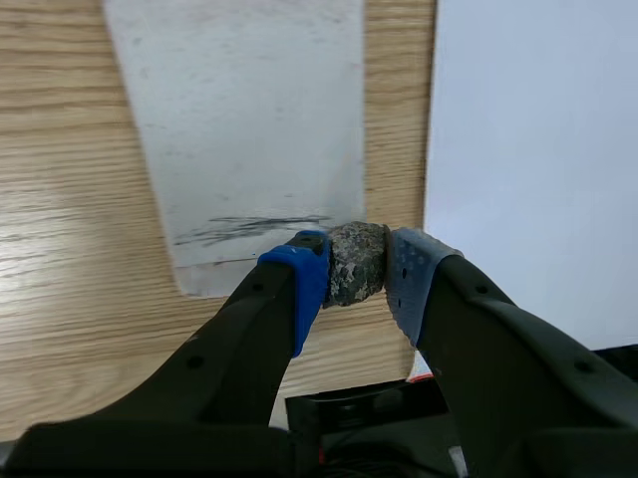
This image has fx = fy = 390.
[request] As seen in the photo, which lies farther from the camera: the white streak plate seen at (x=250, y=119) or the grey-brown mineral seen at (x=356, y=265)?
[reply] the grey-brown mineral
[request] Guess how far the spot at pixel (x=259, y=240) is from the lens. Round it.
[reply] about 12 cm
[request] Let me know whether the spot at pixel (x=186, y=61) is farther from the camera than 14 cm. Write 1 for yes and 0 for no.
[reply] 0
